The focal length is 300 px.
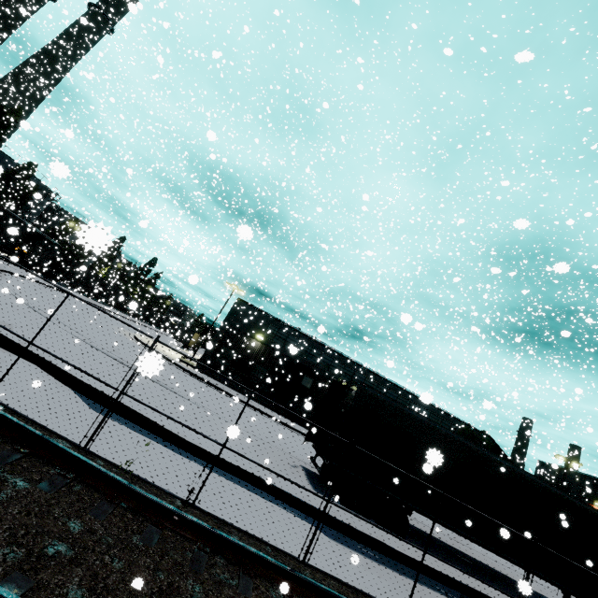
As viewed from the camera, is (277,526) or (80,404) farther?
(80,404)

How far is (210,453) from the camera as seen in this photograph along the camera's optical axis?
7.77 m

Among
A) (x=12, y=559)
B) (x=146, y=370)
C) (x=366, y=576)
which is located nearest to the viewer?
(x=146, y=370)

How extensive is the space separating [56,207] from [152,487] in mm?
82854

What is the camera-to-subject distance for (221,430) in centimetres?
1066

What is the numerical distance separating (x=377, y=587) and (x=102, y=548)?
5.31m

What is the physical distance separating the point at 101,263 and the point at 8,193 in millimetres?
28073

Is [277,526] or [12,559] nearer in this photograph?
[12,559]

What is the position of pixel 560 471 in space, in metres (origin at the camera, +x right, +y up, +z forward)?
(54.51, -35.98, 62.41)

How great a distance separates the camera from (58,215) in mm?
65750

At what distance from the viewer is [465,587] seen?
826 cm

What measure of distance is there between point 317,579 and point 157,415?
573 cm

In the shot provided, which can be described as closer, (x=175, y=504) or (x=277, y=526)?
(x=175, y=504)

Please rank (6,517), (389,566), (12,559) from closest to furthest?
(12,559) < (6,517) < (389,566)

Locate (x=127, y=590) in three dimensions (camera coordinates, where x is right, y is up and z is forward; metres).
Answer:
(-1.61, -2.74, 2.81)

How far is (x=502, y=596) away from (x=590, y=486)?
241 ft

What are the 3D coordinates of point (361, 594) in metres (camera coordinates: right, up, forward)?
(1.06, -5.05, 5.10)

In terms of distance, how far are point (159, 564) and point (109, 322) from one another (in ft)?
111

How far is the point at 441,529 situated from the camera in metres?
16.2

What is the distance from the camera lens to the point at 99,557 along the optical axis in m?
3.00

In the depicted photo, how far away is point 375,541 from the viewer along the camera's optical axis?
8.00m

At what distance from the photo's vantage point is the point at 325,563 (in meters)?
5.60

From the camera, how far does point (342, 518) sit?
823 cm
